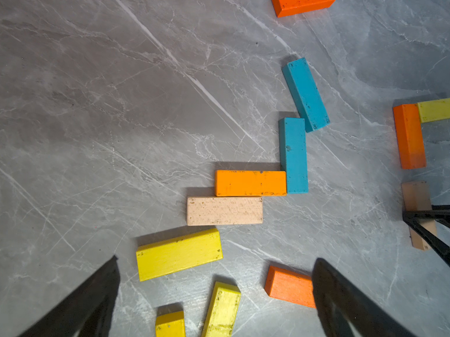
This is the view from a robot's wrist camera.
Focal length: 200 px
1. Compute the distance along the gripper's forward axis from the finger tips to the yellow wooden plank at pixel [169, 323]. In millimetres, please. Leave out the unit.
46
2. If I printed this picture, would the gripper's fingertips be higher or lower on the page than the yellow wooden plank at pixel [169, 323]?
higher
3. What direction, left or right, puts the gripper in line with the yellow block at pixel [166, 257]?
left
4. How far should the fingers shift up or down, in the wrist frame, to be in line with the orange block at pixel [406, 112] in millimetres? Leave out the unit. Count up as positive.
+15
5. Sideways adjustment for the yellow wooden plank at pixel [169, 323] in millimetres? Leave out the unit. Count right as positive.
-49
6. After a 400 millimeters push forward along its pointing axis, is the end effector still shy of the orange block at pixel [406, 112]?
nope
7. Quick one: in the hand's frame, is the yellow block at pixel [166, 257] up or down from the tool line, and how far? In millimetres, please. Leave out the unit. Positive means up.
-90
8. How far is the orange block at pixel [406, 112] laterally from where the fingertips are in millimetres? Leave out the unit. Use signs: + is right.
+276
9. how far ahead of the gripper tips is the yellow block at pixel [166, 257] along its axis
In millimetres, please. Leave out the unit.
77
